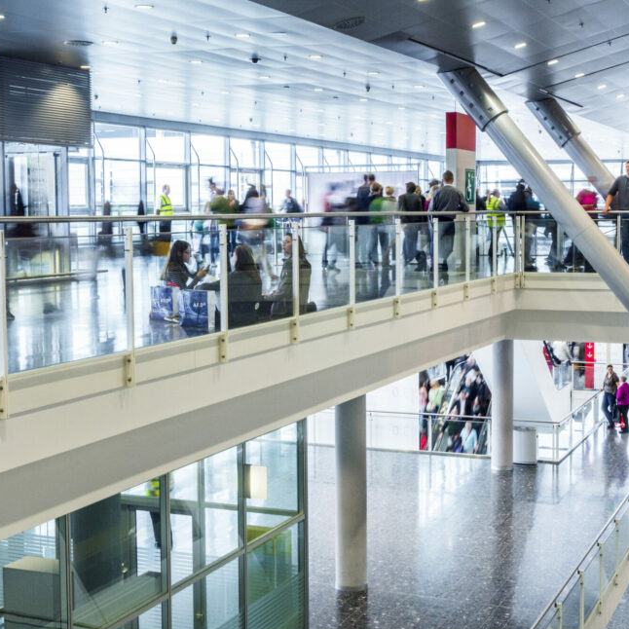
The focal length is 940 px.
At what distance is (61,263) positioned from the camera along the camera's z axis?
593cm

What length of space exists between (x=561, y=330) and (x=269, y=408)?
927 cm

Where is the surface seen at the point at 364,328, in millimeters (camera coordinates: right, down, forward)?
(543, 152, 10153)

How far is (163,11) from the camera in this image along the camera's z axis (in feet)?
41.7

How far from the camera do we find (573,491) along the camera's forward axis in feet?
60.9

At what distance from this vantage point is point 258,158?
33.7 metres

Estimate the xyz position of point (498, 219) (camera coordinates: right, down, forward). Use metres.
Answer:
(2.99, -1.55, 15.24)

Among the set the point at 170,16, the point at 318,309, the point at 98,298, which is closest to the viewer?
the point at 98,298

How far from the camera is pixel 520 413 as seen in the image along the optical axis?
2288 centimetres

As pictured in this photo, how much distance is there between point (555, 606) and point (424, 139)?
2801cm

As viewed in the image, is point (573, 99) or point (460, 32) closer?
point (460, 32)

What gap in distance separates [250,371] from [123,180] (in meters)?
20.0

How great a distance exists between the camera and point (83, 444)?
6.15 meters

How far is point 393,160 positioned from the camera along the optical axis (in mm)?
44025

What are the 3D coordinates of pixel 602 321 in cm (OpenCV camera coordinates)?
(496, 12, 1617)

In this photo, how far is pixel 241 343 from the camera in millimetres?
7900

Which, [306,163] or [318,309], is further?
[306,163]

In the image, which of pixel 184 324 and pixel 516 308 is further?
pixel 516 308

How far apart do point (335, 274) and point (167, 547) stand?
314cm

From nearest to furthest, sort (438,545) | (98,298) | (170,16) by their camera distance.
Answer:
(98,298), (170,16), (438,545)

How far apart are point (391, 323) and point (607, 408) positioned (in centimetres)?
1521

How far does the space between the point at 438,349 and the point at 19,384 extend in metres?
7.85

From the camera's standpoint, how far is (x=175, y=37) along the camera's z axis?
14.6 meters
